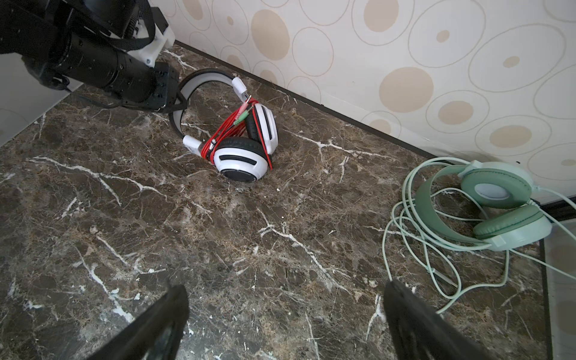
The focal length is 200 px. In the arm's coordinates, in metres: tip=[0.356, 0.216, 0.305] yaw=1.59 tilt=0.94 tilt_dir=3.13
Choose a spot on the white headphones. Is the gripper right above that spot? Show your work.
White headphones: at (241, 154)
Going straight down, the gripper lands at: (276, 289)
Offset right in the image ≈ -0.065 m
Offset up in the image ≈ 0.190 m
Image right, in the arm's axes = (cos(yaw), sin(yaw)) = (cos(1.59), sin(1.59)) = (-0.019, 1.000)
Image up, in the arm's axes = (-sin(yaw), cos(yaw)) = (-1.000, -0.019)
Move = offset right · image right + offset up · image up = -0.065 · (-0.019, 1.000) + 0.190 · (-1.000, -0.019) = (-0.189, -0.069) m
Target = tip + move = (0.356, 0.216) + (-0.189, -0.069) = (0.167, 0.147) m
Length of the move = √((-0.189)² + (-0.069)²) = 0.201 m
Lined up (within 0.02 m)? 0.201 ≥ 0.02, so no
